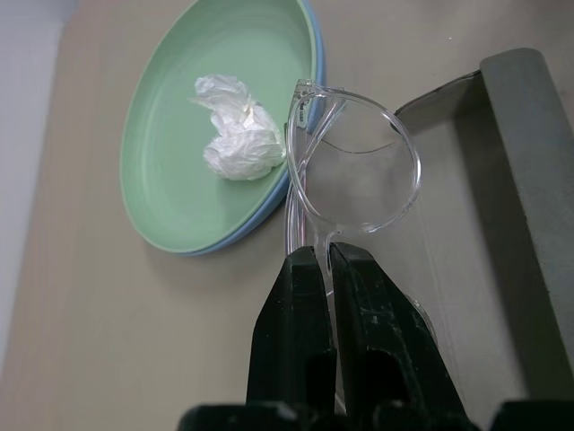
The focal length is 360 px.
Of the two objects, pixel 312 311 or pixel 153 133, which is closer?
pixel 312 311

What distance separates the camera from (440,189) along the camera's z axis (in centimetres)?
15.7

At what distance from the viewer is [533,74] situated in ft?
0.392

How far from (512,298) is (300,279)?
0.101 m

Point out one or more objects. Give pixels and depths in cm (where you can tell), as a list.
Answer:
- green plate (180, 162): 27.8 cm
- glasses (354, 175)

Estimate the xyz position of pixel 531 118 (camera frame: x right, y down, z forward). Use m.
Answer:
(0.081, -0.033, 0.117)

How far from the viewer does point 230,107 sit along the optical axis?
206mm

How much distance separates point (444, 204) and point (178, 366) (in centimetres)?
20.5

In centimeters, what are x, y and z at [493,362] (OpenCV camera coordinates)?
(7.8, 5.5, 13.3)

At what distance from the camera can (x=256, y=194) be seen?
0.221 m

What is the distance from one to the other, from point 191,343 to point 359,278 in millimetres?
201

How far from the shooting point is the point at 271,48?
0.775 feet

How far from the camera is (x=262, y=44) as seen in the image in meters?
0.242

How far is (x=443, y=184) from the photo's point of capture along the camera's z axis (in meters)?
0.156

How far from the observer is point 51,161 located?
0.488 metres

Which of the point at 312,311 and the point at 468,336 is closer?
the point at 312,311

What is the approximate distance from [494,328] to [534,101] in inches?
3.28

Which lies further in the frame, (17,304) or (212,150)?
(17,304)
